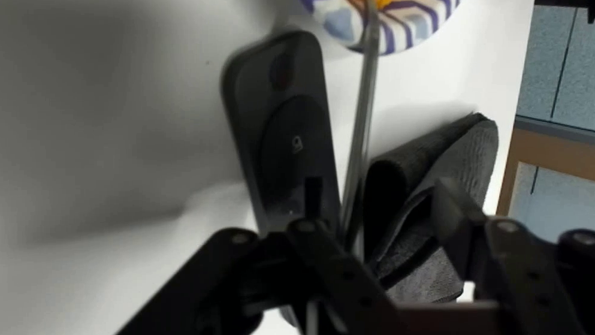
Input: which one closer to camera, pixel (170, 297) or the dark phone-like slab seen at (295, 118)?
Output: Pixel (170, 297).
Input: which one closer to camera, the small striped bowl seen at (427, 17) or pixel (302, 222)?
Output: Pixel (302, 222).
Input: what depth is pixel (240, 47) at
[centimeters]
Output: 15.1 cm.
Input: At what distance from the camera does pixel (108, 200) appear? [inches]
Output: 5.2 in.
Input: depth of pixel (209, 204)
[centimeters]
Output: 16.2 cm.
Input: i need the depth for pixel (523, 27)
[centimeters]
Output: 35.8 cm.
